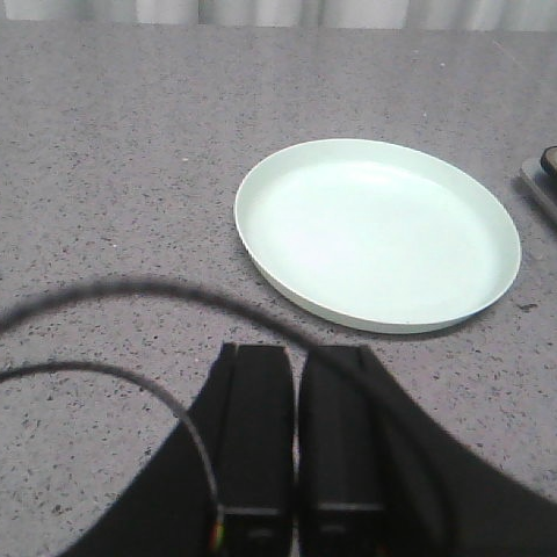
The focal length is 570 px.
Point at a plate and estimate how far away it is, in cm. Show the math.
Pixel: (378, 231)
Edges: (234, 208), (518, 265)
Apparent size = sqrt((518 - 234)^2 + (265 - 208)^2) = 290 px
True size ≈ 17.8 cm
Distance from the camera = focal length * true size / apparent size = 570 * 17.8 / 290 = 35.0 cm
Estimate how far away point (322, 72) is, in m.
0.567
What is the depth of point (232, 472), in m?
0.079
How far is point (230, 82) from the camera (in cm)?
52.8
